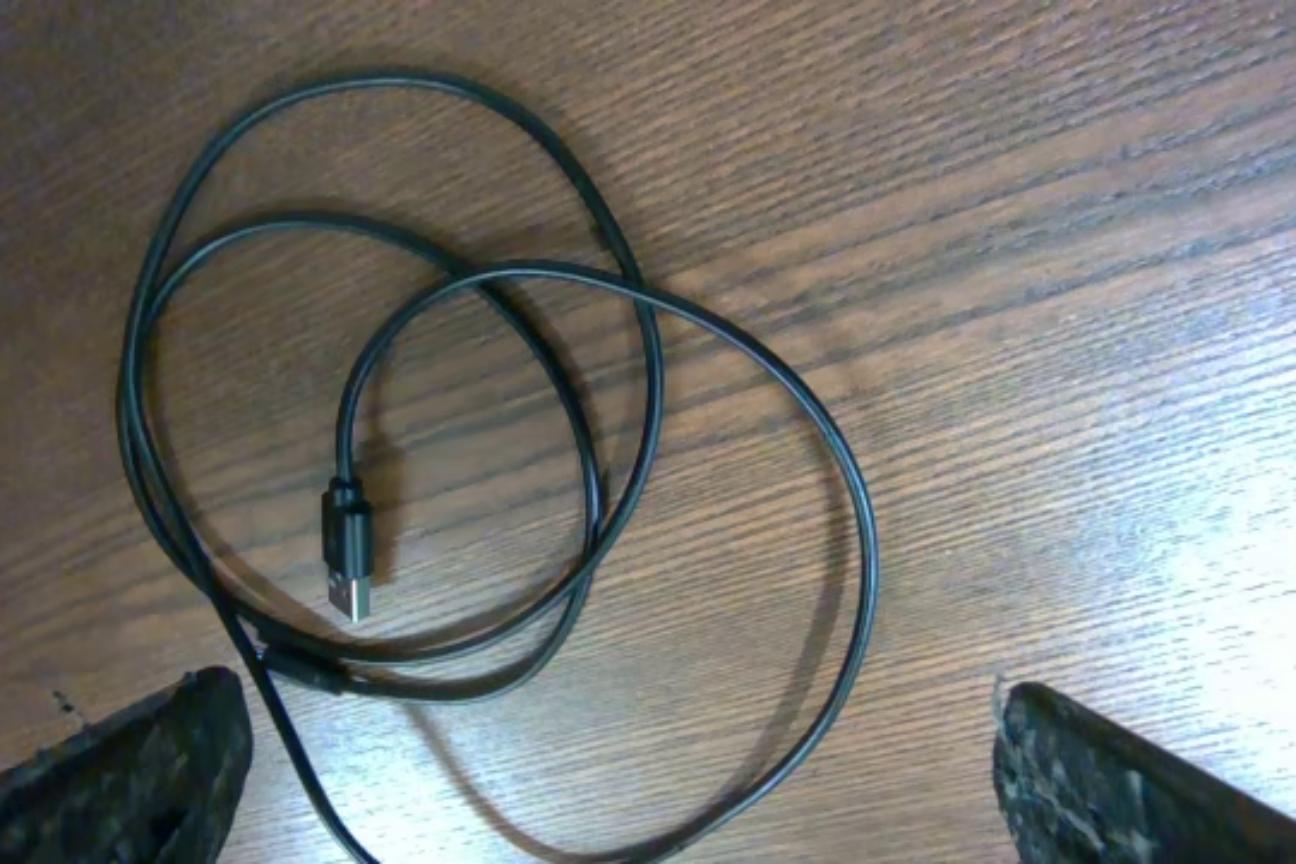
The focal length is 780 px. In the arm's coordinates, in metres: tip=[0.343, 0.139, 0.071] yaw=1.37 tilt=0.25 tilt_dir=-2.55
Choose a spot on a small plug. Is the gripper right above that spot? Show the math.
Small plug: at (344, 507)
Where the gripper would land: (696, 499)
Gap right in the image ≈ -0.081 m
Gap up in the image ≈ -0.004 m
Image right, in the arm's axes = (cos(yaw), sin(yaw)) = (cos(1.37), sin(1.37)) = (0.199, 0.980)
Image up, in the arm's axes = (-sin(yaw), cos(yaw)) = (-0.980, 0.199)
Move = gap right × image right + gap up × image up = -0.081 × (0.199, 0.980) + (-0.004) × (-0.980, 0.199) = (-0.012, -0.080) m
New position = tip + move = (0.343, 0.139) + (-0.012, -0.080) = (0.331, 0.059) m
Distance to move = √((-0.012)² + (-0.080)²) = 0.081 m
Lined up (within 0.02 m)? 0.081 ≥ 0.02, so no
